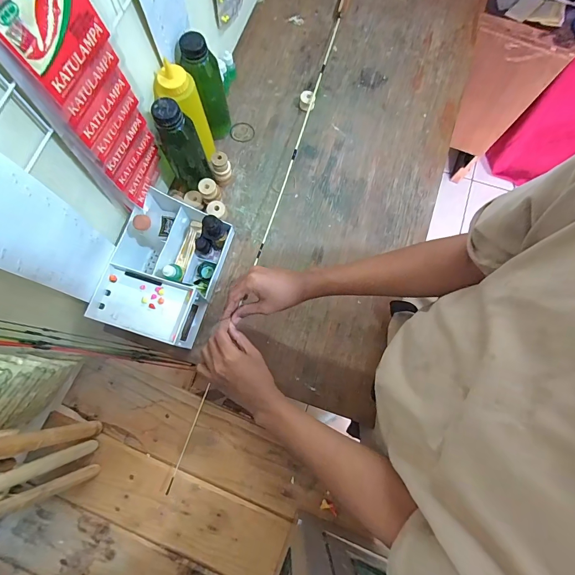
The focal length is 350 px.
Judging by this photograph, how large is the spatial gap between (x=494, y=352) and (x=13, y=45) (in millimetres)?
462

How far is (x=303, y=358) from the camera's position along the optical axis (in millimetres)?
598

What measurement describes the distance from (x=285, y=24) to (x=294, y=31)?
1.19 inches

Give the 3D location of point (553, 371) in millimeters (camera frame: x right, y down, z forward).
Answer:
(165, 52, 217)

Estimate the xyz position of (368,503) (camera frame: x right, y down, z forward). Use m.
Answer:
(0.086, 0.229, 0.370)

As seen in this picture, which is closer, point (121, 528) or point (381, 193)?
point (121, 528)

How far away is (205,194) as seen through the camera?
611 mm

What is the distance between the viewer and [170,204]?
635mm

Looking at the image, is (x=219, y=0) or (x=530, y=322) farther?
(x=219, y=0)

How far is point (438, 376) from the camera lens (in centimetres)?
32.9

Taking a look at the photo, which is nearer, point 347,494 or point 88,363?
point 347,494

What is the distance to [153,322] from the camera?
52.7cm

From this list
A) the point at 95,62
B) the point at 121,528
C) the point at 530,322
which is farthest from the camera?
the point at 121,528

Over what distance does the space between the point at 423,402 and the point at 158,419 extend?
0.362 m

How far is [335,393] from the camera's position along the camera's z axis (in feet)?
1.918

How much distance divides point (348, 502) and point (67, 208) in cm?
45.5

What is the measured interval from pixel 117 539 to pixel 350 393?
384 millimetres

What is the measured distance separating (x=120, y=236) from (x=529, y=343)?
0.548 meters

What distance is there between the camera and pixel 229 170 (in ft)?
2.144

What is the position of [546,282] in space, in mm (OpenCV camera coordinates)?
(180, -3, 243)

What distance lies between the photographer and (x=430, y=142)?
28.35 inches

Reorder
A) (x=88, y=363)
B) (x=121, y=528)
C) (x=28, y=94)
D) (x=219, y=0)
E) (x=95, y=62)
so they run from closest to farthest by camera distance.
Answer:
(x=28, y=94)
(x=95, y=62)
(x=121, y=528)
(x=88, y=363)
(x=219, y=0)

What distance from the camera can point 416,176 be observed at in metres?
0.692
